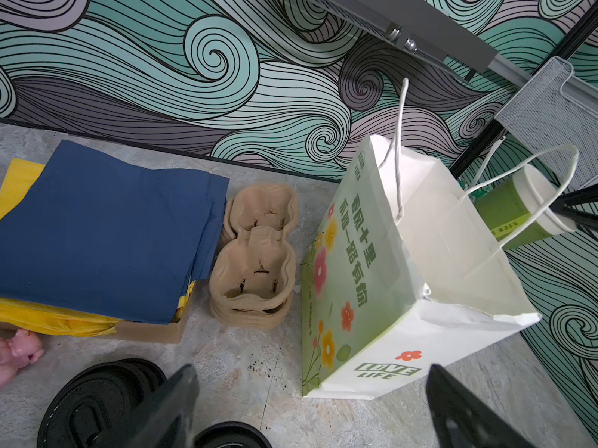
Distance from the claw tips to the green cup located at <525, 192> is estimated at 353 mm.
